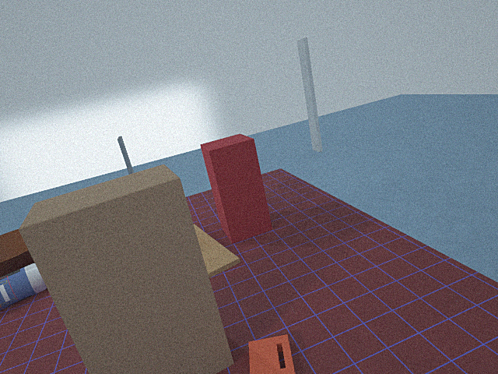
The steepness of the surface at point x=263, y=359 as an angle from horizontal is 0 degrees.
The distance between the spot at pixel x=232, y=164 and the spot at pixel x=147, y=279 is 33.7 cm.
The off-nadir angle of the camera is 71 degrees.
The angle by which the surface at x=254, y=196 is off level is 90 degrees.
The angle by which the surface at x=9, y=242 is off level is 49 degrees.
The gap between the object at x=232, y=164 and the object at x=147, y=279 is 22.1 cm.
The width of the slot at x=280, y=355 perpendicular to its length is 0.6 cm.
